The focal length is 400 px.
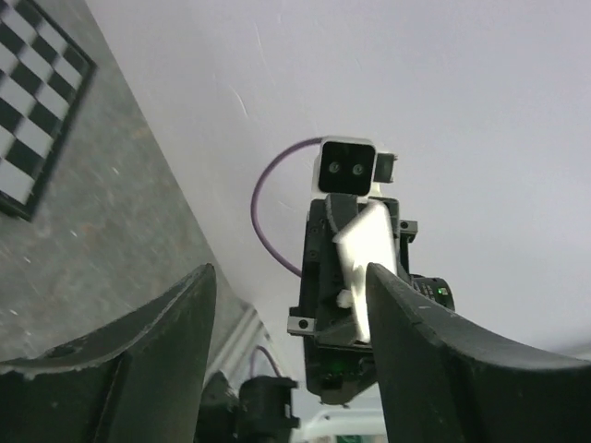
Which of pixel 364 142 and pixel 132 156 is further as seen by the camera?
pixel 132 156

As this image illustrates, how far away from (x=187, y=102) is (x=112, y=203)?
0.861 ft

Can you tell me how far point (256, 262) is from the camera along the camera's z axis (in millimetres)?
783

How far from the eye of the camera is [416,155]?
0.677 m

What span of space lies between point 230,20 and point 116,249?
1.402 feet

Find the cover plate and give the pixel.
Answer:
(367,244)

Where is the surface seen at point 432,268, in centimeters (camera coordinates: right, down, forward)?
(24.9, 8.5, 72.4)

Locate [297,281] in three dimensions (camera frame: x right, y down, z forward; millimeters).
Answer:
(4, 119, 797)

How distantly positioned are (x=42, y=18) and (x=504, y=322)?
0.879 metres

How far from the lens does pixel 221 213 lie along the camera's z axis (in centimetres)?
77.0

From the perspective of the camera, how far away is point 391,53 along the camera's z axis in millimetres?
643

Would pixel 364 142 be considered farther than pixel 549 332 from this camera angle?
No

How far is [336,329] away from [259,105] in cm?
56.0

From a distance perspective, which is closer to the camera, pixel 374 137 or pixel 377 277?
pixel 377 277

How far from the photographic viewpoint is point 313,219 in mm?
280

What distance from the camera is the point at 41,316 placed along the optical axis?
1.317ft

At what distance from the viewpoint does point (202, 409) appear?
20.69 inches

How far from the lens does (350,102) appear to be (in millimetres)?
676
